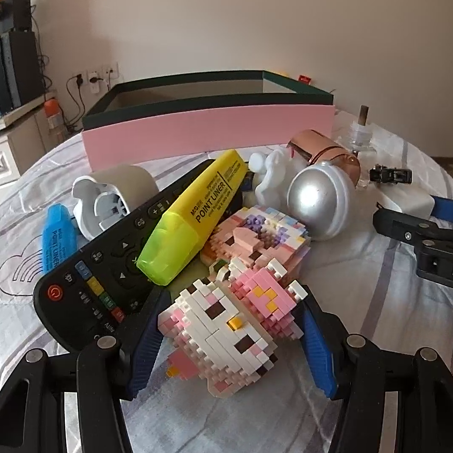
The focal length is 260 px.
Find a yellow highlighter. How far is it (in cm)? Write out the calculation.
Location: (184, 228)
Edges: (176, 200), (211, 231)
Size in pixels = √((211 - 176)² + (231 - 200)²) = 47 px
Physical size ≈ 2.4 cm
Depth = focal length × physical size / size in pixels = 260 × 2.4 / 47 = 13.3 cm
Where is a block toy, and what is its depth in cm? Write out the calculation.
Location: (254, 236)
Edges: (213, 231), (308, 250)
Size in pixels = √((308 - 213)² + (250 - 231)²) = 97 px
Physical size ≈ 5.0 cm
Depth = focal length × physical size / size in pixels = 260 × 5.0 / 97 = 13.4 cm
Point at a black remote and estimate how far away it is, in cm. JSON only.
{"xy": [85, 297], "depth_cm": 9.8}
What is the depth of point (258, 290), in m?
0.10
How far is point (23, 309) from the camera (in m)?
0.11
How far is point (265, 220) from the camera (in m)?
0.14
